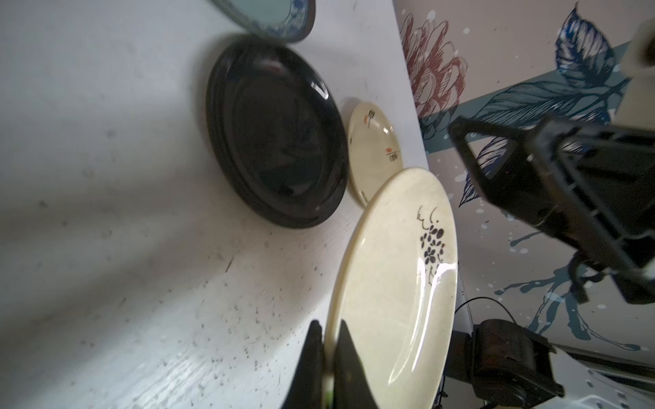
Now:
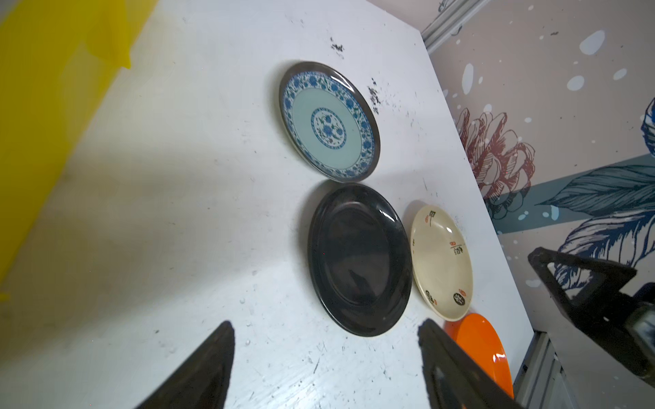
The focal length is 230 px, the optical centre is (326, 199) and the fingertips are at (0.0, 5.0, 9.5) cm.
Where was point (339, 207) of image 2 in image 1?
[256, 64]
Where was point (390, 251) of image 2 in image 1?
[323, 128]
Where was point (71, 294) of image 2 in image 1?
out of view
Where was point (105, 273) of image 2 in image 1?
out of view
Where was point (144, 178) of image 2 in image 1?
out of view
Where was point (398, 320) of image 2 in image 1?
[333, 213]
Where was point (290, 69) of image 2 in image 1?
out of view
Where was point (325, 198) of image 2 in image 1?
[232, 47]
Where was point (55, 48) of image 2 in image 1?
out of view
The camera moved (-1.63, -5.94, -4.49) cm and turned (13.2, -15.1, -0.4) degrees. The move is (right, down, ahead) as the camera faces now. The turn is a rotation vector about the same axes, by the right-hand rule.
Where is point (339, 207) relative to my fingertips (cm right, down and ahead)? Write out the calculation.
In image 1: (256, 64)
Lens distortion: small, but non-square pixels can throw off triangulation
Depth by eye ≈ 25.0 cm
Right of the camera ≈ 1.5 cm
Down from the camera ≈ 0.7 cm
From the fingertips = (right, down, depth) − fingertips = (1.5, 0.7, 25.0) − (0.0, 5.0, 9.5) = (1.5, -4.3, 15.5) cm
Between the fingers? no
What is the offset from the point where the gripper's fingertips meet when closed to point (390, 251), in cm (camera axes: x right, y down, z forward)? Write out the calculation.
In image 1: (323, 128)
Lens distortion: small, but non-square pixels can throw off triangulation
Depth by eye ≈ 28.6 cm
Right of the camera ≈ 7.9 cm
Down from the camera ≈ 6.0 cm
From the fingertips = (right, down, depth) − fingertips = (7.9, 6.0, 28.6) − (0.0, 5.0, 9.5) = (7.9, 1.0, 19.1) cm
Between the fingers? no
